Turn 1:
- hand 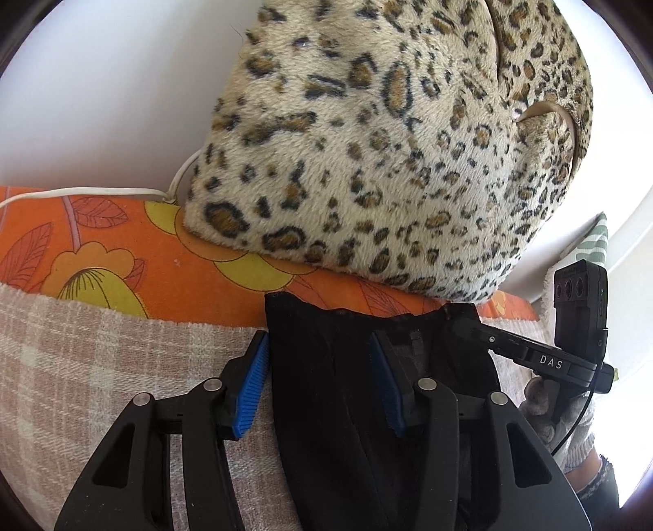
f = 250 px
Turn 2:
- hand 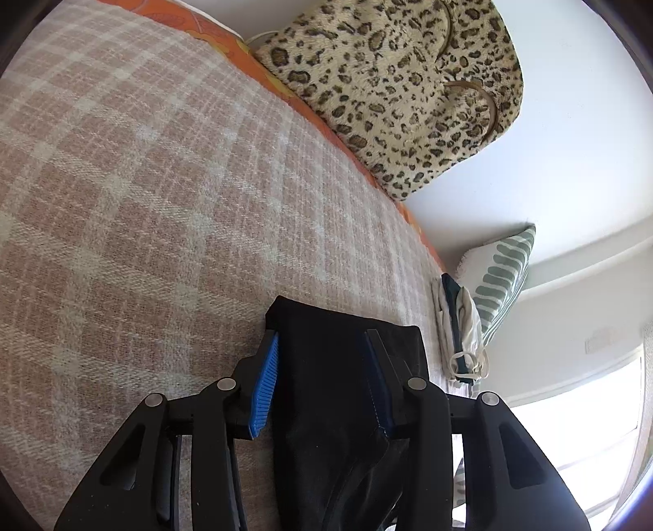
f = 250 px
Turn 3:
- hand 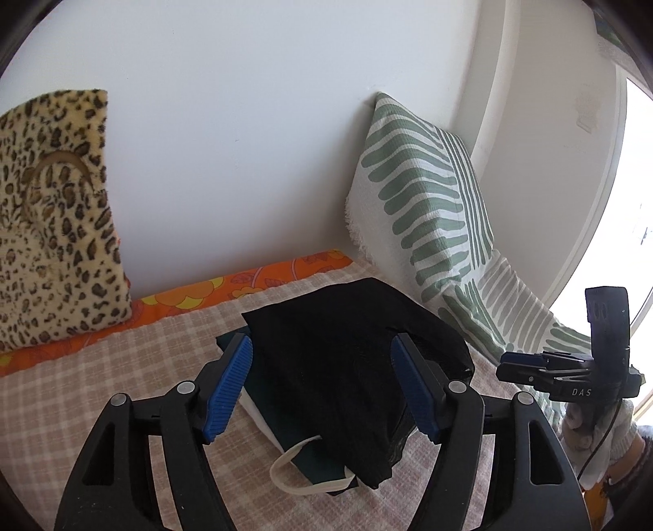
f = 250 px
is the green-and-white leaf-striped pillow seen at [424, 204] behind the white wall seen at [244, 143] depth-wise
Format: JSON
{"answer": true}

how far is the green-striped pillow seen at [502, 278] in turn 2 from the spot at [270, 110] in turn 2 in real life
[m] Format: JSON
{"answer_m": 0.909}

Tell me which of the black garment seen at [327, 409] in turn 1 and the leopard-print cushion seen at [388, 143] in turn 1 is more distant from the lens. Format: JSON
{"answer": "leopard-print cushion"}

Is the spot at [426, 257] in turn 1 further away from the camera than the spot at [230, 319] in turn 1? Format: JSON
{"answer": true}

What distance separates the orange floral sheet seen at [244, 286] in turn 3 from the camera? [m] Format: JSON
{"answer_m": 0.442}

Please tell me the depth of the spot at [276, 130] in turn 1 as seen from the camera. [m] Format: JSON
{"answer_m": 0.112}

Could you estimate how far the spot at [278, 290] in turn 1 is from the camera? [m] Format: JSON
{"answer_m": 0.153}

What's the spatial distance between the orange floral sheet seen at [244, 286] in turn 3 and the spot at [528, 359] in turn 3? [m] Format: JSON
{"answer_m": 0.450}

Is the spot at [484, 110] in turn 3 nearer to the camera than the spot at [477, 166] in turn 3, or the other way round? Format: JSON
{"answer": "spot at [484, 110] in turn 3"}

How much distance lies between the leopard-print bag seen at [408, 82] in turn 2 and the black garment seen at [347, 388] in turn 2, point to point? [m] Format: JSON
{"answer_m": 0.372}

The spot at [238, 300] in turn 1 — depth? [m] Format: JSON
{"answer_m": 0.135}

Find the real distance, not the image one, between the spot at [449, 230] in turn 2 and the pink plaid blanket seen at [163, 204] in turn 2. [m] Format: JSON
{"answer_m": 0.814}

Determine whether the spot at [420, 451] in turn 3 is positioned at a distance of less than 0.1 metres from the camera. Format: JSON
{"answer": false}

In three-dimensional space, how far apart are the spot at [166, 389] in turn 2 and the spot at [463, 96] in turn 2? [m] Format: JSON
{"answer_m": 0.469}

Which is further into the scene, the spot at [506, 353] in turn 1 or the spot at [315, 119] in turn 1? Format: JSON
{"answer": "spot at [506, 353] in turn 1"}

